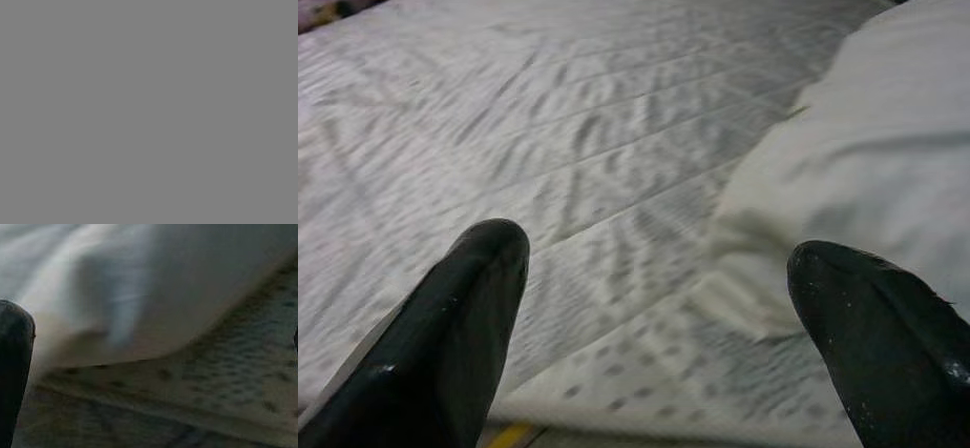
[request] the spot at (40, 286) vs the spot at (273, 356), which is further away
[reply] the spot at (273, 356)
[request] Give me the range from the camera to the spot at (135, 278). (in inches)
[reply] 4.6 inches
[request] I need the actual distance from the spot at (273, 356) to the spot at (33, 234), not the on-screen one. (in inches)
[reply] 7.2 inches
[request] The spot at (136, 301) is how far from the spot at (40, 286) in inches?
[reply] 1.1 inches
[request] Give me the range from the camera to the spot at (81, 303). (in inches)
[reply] 4.4 inches
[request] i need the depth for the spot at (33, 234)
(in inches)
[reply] 4.6 inches
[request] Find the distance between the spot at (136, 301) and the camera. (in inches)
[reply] 4.7 inches
